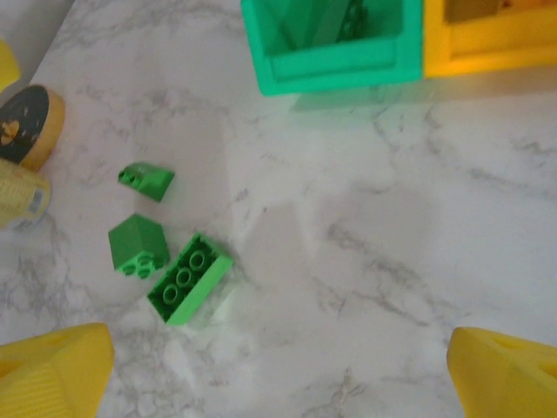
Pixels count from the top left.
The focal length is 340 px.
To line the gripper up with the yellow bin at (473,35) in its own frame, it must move 8.3cm up.
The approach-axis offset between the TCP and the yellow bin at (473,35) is 15.1cm.
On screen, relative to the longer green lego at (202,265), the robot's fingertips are lower.
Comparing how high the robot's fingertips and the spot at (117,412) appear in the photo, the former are higher.
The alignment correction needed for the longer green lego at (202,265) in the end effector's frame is 5.7cm left and 6.7cm down.
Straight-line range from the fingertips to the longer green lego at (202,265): 16.5cm.
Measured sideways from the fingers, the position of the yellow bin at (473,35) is 11.0cm right.
